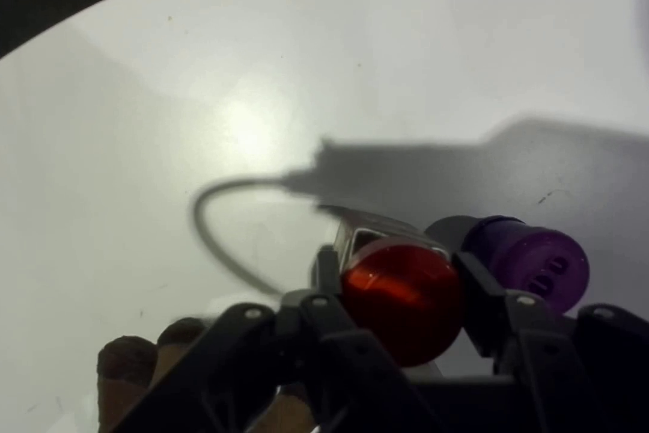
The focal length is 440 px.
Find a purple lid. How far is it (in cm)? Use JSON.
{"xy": [535, 259], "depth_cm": 20.9}
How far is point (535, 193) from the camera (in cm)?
26.4
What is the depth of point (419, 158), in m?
0.260
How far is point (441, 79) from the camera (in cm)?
25.4
